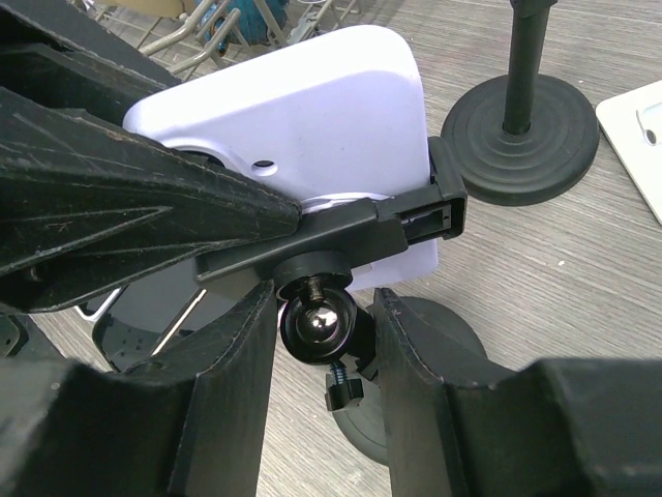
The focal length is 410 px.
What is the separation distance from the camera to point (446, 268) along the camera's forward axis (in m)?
0.298

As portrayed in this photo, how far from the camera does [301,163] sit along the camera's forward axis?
10.5 centimetres

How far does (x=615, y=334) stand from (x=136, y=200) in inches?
11.01

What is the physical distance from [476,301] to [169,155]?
0.243 meters

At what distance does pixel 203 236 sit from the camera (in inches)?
4.58

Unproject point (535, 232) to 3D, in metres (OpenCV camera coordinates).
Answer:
(0.144, -0.011, 0.287)

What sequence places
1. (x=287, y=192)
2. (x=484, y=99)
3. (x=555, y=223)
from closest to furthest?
(x=287, y=192) → (x=555, y=223) → (x=484, y=99)

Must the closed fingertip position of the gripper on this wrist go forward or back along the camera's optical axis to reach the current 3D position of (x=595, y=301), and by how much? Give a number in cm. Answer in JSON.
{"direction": "forward", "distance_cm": 11.0}

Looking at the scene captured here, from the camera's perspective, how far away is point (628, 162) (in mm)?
275

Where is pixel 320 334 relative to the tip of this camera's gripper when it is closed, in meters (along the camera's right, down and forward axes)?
(-0.001, 0.009, -0.023)

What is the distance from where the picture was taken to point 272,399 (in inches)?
12.06

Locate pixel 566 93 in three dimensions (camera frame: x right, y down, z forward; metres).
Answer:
(0.173, -0.114, 0.297)

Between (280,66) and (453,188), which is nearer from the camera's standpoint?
(280,66)

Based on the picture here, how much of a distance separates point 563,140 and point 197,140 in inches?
10.97

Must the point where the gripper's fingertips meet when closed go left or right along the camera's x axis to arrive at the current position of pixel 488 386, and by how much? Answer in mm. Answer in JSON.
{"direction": "right", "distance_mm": 19}

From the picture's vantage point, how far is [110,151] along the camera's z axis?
0.082m

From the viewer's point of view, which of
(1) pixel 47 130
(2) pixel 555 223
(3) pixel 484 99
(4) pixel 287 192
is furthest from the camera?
(3) pixel 484 99

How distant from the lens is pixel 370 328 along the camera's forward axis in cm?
13.1

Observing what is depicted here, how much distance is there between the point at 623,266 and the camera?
26.2cm

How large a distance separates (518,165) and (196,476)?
0.957 ft

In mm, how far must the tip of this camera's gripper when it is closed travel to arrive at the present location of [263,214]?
49

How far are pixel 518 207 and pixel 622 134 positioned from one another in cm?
8.5

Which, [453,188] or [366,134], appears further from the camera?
[453,188]

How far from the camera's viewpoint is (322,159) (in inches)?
4.15

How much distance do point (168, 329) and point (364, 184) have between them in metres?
0.286

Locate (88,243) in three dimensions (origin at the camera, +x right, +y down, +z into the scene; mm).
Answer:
(-61, -1, 100)

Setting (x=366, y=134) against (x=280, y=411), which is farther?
(x=280, y=411)
